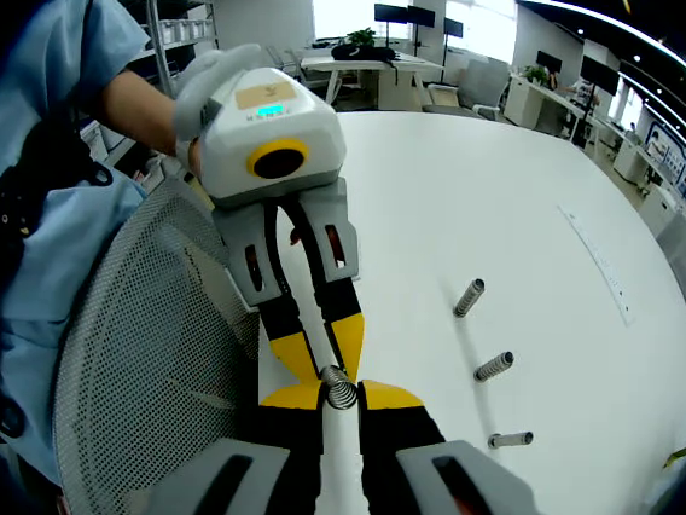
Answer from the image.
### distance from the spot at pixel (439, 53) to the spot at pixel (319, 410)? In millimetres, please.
Approximately 4973 mm.

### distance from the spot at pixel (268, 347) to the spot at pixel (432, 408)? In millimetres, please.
Approximately 179 mm.

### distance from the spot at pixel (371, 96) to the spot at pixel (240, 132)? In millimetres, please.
Approximately 3174 mm.

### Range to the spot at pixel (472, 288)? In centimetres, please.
Approximately 23 cm.

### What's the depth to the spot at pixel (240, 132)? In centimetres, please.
Approximately 8 cm.

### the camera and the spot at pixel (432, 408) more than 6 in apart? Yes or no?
Yes.

